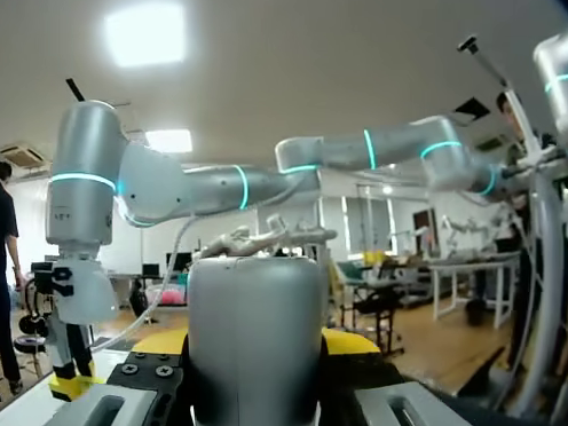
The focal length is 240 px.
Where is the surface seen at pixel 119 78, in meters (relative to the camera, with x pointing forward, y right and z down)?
(1.630, -1.489, -1.310)

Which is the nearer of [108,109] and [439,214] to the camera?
[108,109]

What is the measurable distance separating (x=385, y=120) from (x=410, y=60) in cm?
117.1

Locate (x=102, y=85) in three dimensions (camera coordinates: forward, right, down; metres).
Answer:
(1.618, -1.705, -1.294)

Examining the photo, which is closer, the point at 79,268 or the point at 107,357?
the point at 79,268

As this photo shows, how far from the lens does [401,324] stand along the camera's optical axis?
2736mm

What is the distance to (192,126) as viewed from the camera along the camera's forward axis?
2766mm

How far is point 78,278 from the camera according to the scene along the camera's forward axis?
18.4 centimetres

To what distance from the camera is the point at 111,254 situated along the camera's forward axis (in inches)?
144.46

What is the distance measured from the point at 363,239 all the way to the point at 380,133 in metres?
4.51

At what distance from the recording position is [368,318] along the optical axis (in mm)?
2909

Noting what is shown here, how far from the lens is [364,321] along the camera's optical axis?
2.84 m

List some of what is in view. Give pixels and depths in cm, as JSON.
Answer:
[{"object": "probe", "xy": [255, 346], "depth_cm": 6.7}]

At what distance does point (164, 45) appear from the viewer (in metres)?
1.38

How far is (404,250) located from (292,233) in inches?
146.12

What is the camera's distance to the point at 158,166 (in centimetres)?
29.8

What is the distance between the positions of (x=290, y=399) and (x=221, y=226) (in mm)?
4610

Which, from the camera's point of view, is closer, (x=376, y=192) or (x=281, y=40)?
(x=281, y=40)
